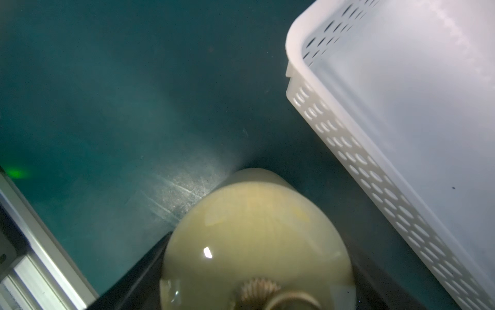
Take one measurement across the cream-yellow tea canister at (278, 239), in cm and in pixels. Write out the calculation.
Physical size ≈ 7.1 cm
Endpoints: (170, 239), (341, 239)
Apparent size = 341 - 170 = 171 px
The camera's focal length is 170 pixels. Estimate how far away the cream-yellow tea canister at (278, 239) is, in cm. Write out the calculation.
Distance from the camera = focal length × physical size / apparent size = 170 × 7.1 / 171 = 7.1 cm
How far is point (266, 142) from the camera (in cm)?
17.9
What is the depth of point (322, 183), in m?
0.176
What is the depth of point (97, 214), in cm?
18.5
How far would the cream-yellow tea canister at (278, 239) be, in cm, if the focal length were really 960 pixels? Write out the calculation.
Distance from the camera = focal length × physical size / apparent size = 960 × 7.1 / 171 = 39.9 cm
